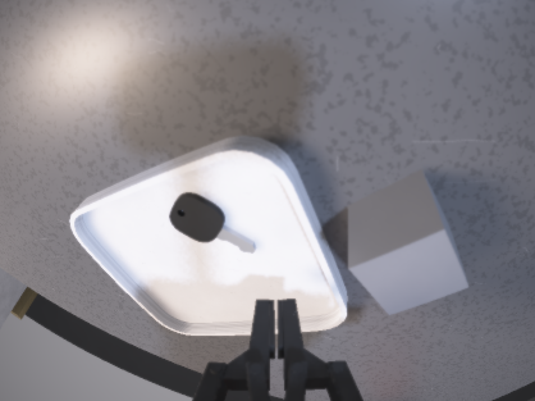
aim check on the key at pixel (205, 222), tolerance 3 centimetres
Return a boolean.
False
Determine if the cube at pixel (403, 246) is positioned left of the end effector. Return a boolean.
False
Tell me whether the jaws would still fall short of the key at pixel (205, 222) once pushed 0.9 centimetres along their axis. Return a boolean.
True
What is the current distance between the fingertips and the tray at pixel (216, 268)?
4.3 centimetres from the fingertips.
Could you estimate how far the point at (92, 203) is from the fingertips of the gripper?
10.4 centimetres from the fingertips.
